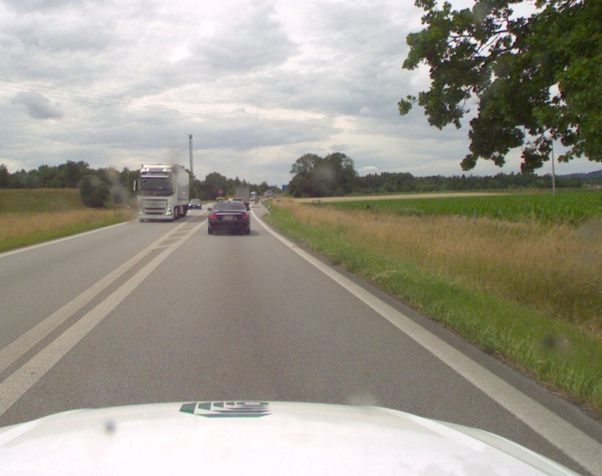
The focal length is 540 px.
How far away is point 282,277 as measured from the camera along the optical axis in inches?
402

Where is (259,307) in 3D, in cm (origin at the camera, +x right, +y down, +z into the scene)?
(-62, 93, 747)

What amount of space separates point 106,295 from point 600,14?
720 centimetres

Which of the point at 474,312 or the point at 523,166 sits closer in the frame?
the point at 474,312

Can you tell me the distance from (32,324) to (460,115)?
7.35 m

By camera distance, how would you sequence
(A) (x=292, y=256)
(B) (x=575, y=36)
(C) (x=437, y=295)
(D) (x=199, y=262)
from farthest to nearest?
1. (A) (x=292, y=256)
2. (D) (x=199, y=262)
3. (C) (x=437, y=295)
4. (B) (x=575, y=36)

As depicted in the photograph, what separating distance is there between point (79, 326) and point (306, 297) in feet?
11.2

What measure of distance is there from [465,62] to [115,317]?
6.61 metres

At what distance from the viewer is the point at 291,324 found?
6.69 m

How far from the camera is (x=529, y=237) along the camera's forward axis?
1902 cm

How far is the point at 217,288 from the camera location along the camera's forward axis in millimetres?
8989

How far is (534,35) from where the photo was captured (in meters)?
8.02

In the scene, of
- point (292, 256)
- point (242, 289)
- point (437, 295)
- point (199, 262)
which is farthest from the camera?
point (292, 256)

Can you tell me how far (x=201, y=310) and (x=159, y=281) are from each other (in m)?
2.75

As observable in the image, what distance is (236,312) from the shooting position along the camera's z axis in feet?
23.3

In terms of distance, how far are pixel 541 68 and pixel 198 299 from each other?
19.0 feet

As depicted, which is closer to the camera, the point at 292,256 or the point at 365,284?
the point at 365,284

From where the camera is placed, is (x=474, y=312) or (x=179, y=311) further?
(x=179, y=311)

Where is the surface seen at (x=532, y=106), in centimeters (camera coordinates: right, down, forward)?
(227, -132, 584)

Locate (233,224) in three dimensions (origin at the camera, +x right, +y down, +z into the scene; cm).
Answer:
(-287, -54, 2193)

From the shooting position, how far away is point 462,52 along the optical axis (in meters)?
9.60

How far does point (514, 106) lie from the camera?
27.3 feet

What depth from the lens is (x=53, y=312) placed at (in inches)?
272
